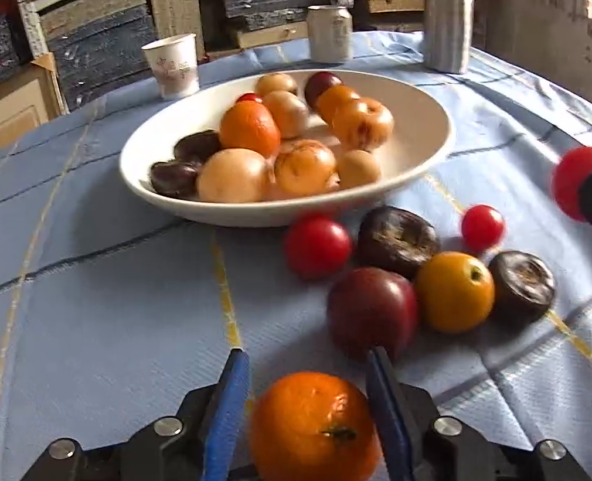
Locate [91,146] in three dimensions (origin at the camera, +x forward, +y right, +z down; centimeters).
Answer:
(37.6, -24.6, -11.8)

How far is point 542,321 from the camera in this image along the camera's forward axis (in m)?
0.151

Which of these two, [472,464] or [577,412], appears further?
[577,412]

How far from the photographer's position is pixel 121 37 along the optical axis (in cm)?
103.1

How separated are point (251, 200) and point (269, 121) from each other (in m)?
0.070

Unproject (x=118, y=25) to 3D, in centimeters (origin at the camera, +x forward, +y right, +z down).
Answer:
(100.1, -62.8, -77.6)

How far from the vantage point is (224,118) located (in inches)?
9.48

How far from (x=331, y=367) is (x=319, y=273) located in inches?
1.85

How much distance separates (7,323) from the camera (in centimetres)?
18.4

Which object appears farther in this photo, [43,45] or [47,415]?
[43,45]

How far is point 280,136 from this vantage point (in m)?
0.278

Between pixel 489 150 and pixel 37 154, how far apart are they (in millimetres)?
550

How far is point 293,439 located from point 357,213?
150 millimetres

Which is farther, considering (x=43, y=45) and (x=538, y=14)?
(x=538, y=14)

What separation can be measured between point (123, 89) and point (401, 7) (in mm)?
1130

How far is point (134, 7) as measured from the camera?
98.4 cm

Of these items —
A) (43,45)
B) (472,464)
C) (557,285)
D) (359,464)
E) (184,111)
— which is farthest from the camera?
(43,45)

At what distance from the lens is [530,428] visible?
11.1 centimetres

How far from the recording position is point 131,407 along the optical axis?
141 millimetres

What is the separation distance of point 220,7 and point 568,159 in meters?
1.456

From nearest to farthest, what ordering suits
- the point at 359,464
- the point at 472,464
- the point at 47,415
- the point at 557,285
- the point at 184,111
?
the point at 472,464
the point at 359,464
the point at 47,415
the point at 557,285
the point at 184,111

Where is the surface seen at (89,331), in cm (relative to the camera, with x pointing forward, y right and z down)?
(17.6, -11.7, 4.9)

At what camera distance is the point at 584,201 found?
88mm
